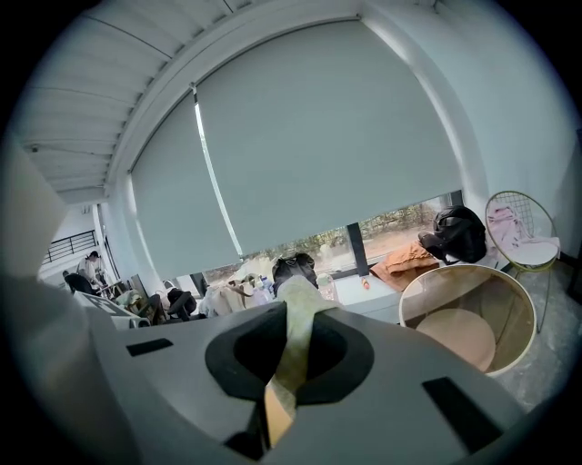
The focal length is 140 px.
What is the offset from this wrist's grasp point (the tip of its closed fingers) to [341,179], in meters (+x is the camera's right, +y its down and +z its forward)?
(0.294, -0.376, 0.651)

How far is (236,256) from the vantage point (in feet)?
3.430

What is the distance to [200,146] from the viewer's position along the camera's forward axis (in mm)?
912

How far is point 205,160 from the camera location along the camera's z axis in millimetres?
929

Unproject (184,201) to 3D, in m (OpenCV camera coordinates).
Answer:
(-1.009, -0.304, 1.064)

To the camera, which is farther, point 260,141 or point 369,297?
point 260,141

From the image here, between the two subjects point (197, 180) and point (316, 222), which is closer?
point (316, 222)

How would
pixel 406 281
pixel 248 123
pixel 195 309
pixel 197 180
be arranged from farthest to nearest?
pixel 195 309, pixel 197 180, pixel 248 123, pixel 406 281

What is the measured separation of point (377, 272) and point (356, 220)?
0.372 m

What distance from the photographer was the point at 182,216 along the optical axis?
110.9cm

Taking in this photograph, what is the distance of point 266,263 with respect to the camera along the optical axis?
4.458 feet

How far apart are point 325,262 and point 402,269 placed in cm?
61.6

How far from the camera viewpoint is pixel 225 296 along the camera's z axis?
36.13 inches

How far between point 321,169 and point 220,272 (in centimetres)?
140.8

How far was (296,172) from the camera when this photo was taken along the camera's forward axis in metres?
0.807

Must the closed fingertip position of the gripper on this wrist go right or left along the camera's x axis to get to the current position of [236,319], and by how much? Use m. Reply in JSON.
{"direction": "left", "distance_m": 0.028}

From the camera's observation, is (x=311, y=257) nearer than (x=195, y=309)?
Yes

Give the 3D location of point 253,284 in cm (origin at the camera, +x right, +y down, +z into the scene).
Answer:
(-30.1, 38.7, 98.6)

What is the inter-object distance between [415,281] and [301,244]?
83.7cm

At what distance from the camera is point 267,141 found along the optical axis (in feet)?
2.624

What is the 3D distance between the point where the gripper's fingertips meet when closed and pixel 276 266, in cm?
98.2

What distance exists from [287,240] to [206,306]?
0.853m

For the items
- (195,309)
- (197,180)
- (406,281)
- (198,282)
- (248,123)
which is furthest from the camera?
(198,282)

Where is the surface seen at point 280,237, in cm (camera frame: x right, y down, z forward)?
(-8.4, 2.5, 92.6)

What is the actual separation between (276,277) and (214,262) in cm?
60.1

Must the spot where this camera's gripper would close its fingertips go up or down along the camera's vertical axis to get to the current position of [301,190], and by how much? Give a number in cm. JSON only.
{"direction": "up", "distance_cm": 32.3}

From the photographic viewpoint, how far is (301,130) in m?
0.741
